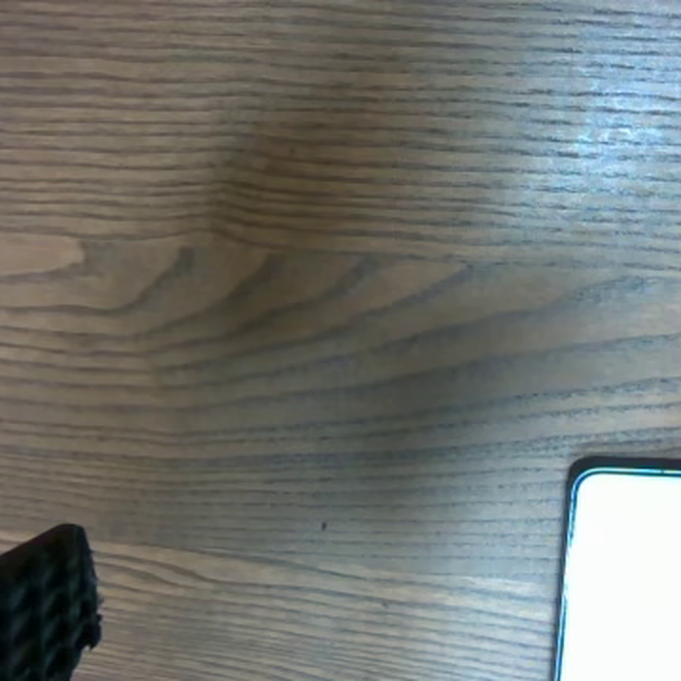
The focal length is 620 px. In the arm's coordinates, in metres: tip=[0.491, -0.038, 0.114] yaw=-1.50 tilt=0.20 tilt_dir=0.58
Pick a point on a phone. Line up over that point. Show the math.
Phone: at (653, 509)
Spot straight below the gripper: (426, 346)
Error right in the image ≈ 0.080 m
Error up in the image ≈ -0.055 m
Image right, in the arm's axes = (cos(yaw), sin(yaw)) = (cos(-1.50), sin(-1.50)) = (0.071, -0.997)
Image up, in the arm's axes = (-sin(yaw), cos(yaw)) = (0.997, 0.071)
Move = error right · image right + error up · image up = 0.080 · (0.071, -0.997) + (-0.055) · (0.997, 0.071) = (-0.049, -0.084) m
Target = tip + move = (0.491, -0.038) + (-0.049, -0.084) = (0.442, -0.122) m
Distance to move = √((-0.049)² + (-0.084)²) = 0.097 m
Lined up before moving (within 0.02 m)? 0.097 ≥ 0.02, so no
